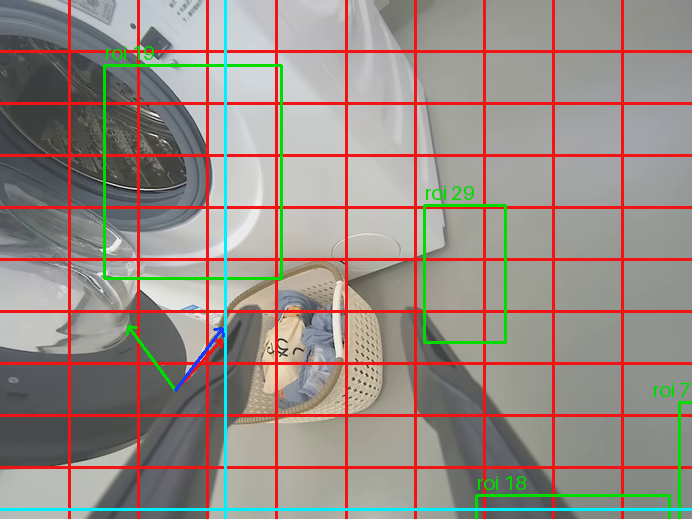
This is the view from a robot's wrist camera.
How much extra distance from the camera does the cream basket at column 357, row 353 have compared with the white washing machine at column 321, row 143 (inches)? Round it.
3
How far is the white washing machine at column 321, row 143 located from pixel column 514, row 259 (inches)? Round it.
13
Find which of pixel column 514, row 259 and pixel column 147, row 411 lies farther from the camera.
pixel column 514, row 259
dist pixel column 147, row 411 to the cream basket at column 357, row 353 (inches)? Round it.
10
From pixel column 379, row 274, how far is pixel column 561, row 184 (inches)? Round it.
12
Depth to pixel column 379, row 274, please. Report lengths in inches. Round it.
26
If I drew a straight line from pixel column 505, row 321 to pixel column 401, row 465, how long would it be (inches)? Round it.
9
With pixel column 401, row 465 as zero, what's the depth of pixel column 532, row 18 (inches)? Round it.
11
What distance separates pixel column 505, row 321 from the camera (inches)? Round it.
19
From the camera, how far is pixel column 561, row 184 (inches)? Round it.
21
